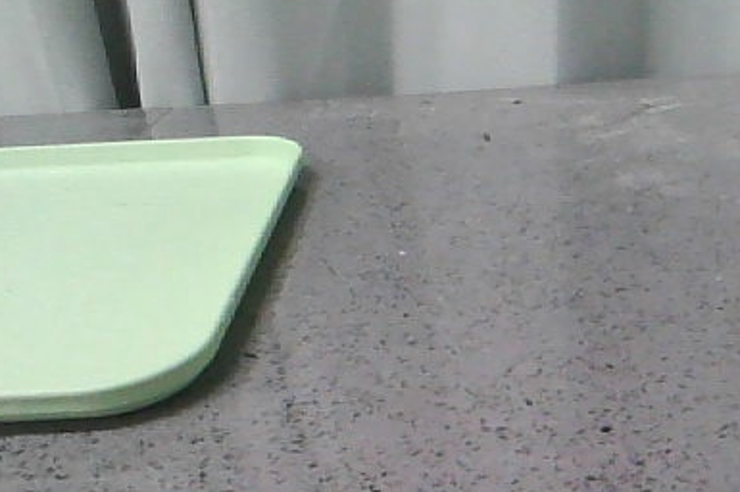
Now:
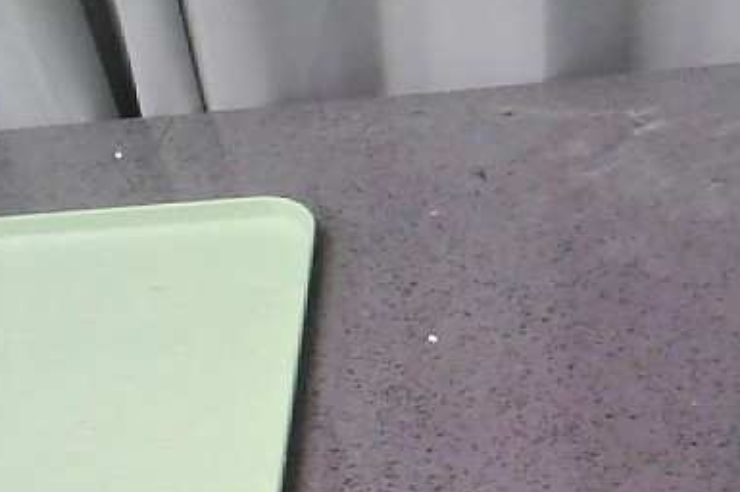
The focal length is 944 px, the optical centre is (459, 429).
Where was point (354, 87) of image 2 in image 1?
[361, 88]
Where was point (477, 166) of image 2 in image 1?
[482, 132]
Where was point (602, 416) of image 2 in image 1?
[611, 289]
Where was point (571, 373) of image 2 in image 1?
[576, 261]
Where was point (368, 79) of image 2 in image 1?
[375, 83]
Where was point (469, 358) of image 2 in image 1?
[460, 251]
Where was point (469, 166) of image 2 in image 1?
[474, 132]
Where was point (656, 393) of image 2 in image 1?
[674, 272]
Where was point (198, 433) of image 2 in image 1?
[141, 300]
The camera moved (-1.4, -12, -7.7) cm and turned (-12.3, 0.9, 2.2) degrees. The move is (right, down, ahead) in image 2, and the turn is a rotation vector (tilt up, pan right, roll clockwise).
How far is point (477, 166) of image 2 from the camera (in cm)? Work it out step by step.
In image 1: (482, 132)
Lens distortion: small
Corrected for the turn = (482, 132) rotated by (12.3, -0.9, -2.2) degrees = (452, -111)
Disparity in y = -111 − 166 = -277 px
Pixels from centre = -111 − 429 = -540 px
Depth = (focal length × move down − pixels from centre × move ahead) / disparity = (944 × (-12) − (-540) × (-7.7)) / (-277) = (-11328 − 4158) / (-277) = -15486 / (-277) = 55.9 cm
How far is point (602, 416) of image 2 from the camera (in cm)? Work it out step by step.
In image 1: (611, 289)
Lens distortion: small
Corrected for the turn = (611, 289) rotated by (12.3, -0.9, -2.2) degrees = (594, 66)
Disparity in y = 66 − 416 = -350 px
Pixels from centre = 66 − 429 = -363 px
Depth = (focal length × move down − pixels from centre × move ahead) / disparity = (944 × (-12) − (-363) × (-7.7)) / (-350) = (-11328 − 2795.1) / (-350) = -14123.1 / (-350) = 40.4 cm
